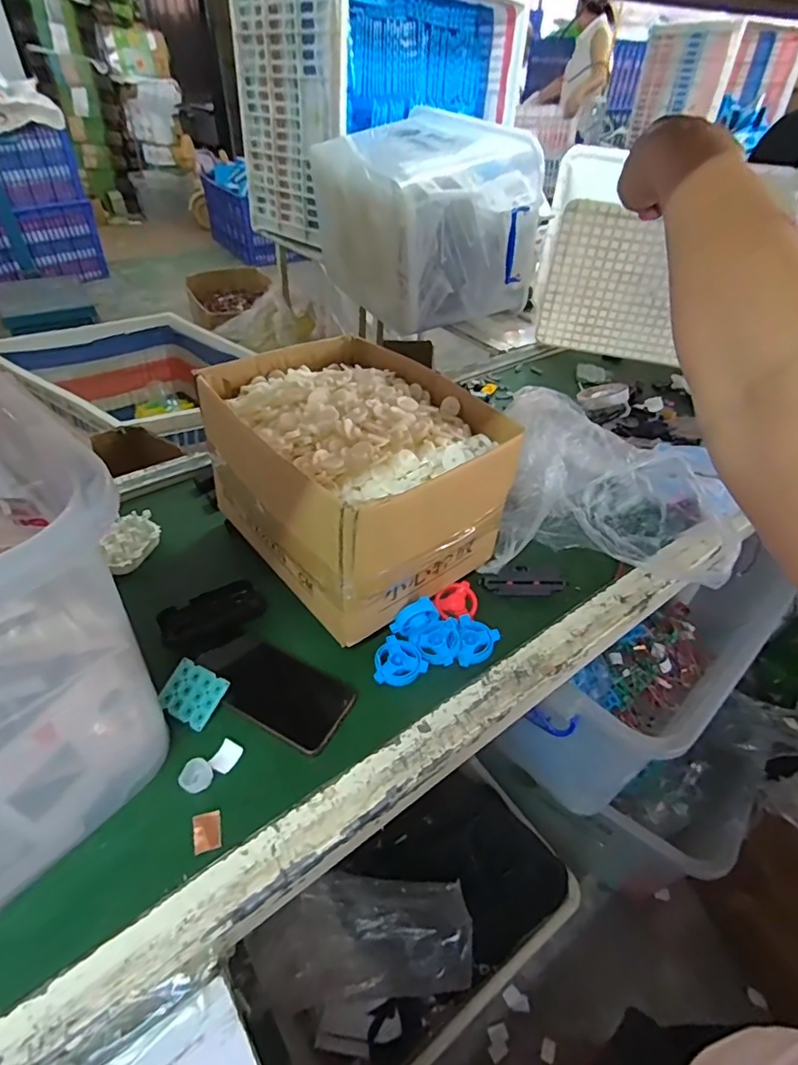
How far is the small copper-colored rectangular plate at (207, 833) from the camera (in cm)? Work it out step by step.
Edge pixels: (207, 812), (207, 853)
True size: about 3.4 cm
Size in the image = 853 - 812 = 41 px
Focal length: about 530 px
Depth = focal length * true size / size in the image = 530 * 3.4 / 41 = 44.0 cm
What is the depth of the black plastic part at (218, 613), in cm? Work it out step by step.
Edge pixels: (162, 640), (263, 597)
True size: about 12.1 cm
Size in the image = sqrt((263 - 162)^2 + (640 - 597)^2) = 110 px
Depth = focal length * true size / size in the image = 530 * 12.1 / 110 = 58.3 cm
